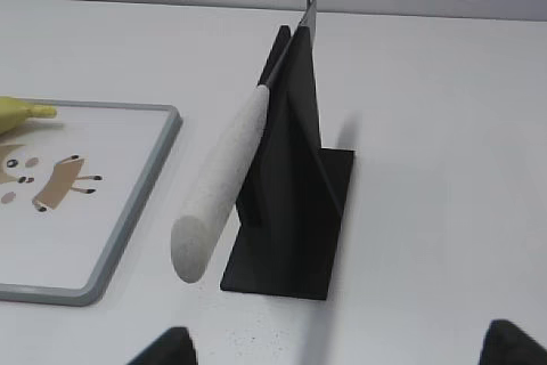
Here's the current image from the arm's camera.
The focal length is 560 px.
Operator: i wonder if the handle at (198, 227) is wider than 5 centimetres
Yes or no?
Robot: No
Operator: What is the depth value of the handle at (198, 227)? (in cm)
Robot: 24.7 centimetres
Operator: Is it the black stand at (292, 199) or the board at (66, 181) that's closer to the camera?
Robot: The black stand
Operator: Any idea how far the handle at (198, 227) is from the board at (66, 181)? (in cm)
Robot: 28.5 centimetres
